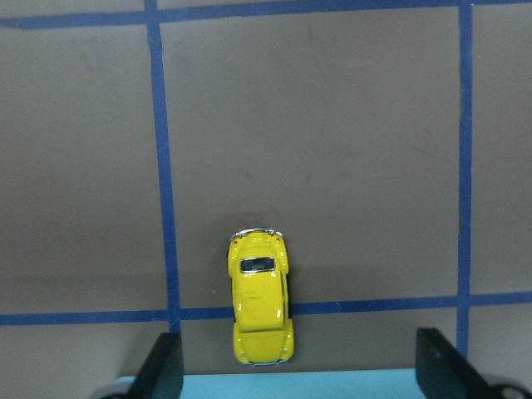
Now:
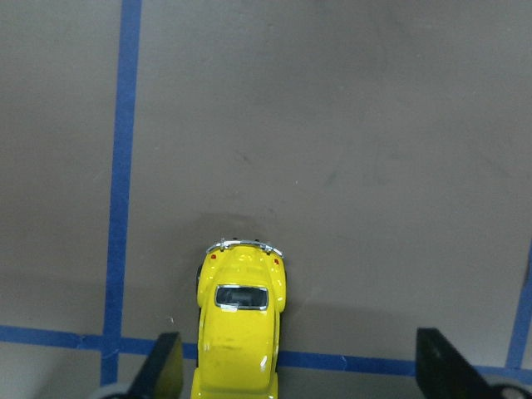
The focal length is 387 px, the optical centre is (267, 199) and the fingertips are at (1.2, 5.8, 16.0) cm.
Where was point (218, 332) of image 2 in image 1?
[245, 289]
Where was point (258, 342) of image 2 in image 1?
[271, 291]
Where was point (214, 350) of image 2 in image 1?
[244, 301]
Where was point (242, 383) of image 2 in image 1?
[265, 321]
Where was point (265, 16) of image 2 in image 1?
[245, 77]
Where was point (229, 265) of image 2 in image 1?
[246, 246]
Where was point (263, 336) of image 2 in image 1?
[274, 288]
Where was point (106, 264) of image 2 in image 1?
[164, 259]
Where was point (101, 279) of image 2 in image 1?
[162, 270]
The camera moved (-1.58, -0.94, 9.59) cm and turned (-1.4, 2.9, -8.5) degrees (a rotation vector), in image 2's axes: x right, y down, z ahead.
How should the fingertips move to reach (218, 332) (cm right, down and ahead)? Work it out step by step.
In image 1: (245, 289)
Lens distortion: small
With the camera's turn undone = (245, 289) rotated by (1.4, -2.9, 8.5) degrees = (213, 274)
Shift in y = 274 - 332 = -58 px
Pixels from centre = 274 - 199 = 75 px
Depth = (focal length * move down - pixels from centre * move ahead) / shift = (387 * (-0.94) - 75 * 9.59) / (-58) = (-363.78 - 719.25) / (-58) = -1083.03 / (-58) = 18.7 cm
Right of the camera = (x - centre x) * depth / focal length = (218 - 267) * 18.7 / 387 = -2.4 cm
Down from the camera = (y - centre y) * depth / focal length = (332 - 199) * 18.7 / 387 = 6.4 cm
Offset = (right, down, depth) - fingertips = (-2.4, 6.4, 18.7) - (1.2, 5.8, 16.0) = (-3.6, 0.6, 2.7) cm
Between the fingers? no
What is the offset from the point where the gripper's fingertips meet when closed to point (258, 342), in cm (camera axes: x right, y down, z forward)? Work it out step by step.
In image 1: (271, 291)
Lens distortion: small
With the camera's turn undone = (271, 291) rotated by (1.4, -2.9, 8.5) degrees = (239, 279)
Shift in y = 279 - 342 = -63 px
Pixels from centre = 279 - 199 = 80 px
Depth = (focal length * move down - pixels from centre * move ahead) / shift = (387 * (-0.94) - 80 * 9.59) / (-63) = (-363.78 - 767.2) / (-63) = -1130.98 / (-63) = 18.0 cm
Right of the camera = (x - centre x) * depth / focal length = (258 - 267) * 18.0 / 387 = -0.4 cm
Down from the camera = (y - centre y) * depth / focal length = (342 - 199) * 18.0 / 387 = 6.7 cm
Offset = (right, down, depth) - fingertips = (-0.4, 6.7, 18.0) - (1.2, 5.8, 16.0) = (-1.6, 0.9, 2.0) cm
Between the fingers? no
